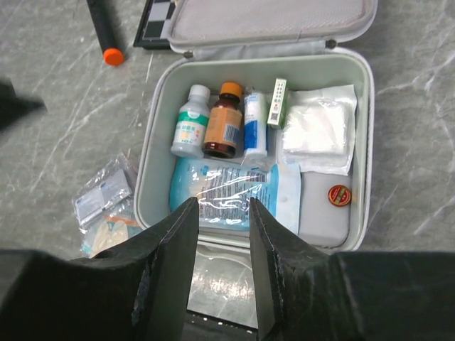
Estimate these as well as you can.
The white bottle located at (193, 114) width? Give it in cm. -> 3.9
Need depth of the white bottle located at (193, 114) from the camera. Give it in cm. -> 37.4
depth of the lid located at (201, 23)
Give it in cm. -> 35.4
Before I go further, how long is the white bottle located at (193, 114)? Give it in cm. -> 10.2
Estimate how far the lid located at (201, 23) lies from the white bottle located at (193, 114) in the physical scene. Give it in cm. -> 11.5
